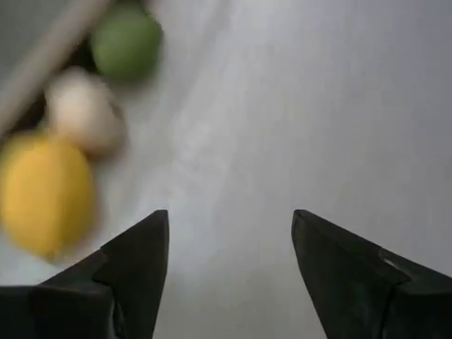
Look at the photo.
Operator: If I exchange the positions of the green fruit located at <126, 42> and the yellow fruit located at <44, 192>, which way does the yellow fruit located at <44, 192> travel in this photo, right or left?
Robot: Right.
Operator: Should a gripper that must stay clear of the green fruit located at <126, 42> avoid moving right from the yellow fruit located at <44, 192>, as seen by the camera?
Robot: Yes.
Operator: Would the yellow fruit located at <44, 192> have a smaller row number than the green fruit located at <126, 42> in an image array where row 0 is the top?
Robot: No.
Operator: If a scanner read this picture from top to bottom, which of the green fruit located at <126, 42> or the yellow fruit located at <44, 192> would get scanned first?
Robot: The green fruit.
